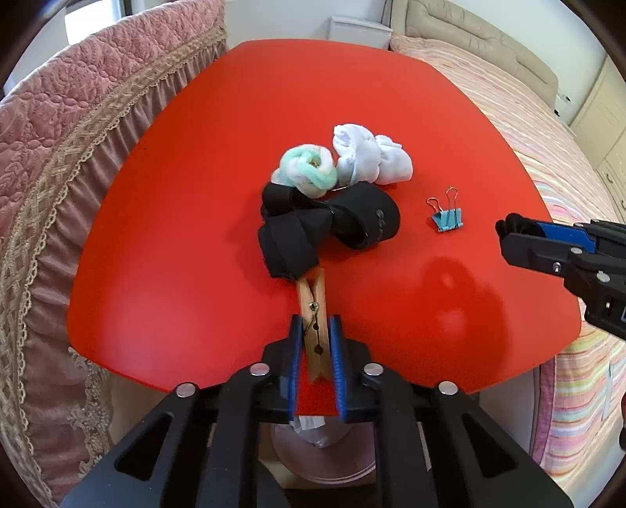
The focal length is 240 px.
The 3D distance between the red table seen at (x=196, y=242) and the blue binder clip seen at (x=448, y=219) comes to 18.2 centimeters.
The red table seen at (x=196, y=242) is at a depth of 14.6 centimeters.
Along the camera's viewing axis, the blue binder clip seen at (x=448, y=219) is 16.1 centimeters out.
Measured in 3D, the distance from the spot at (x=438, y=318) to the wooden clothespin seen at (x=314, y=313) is 8.1 centimeters.
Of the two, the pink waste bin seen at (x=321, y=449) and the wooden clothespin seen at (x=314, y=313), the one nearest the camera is the wooden clothespin.
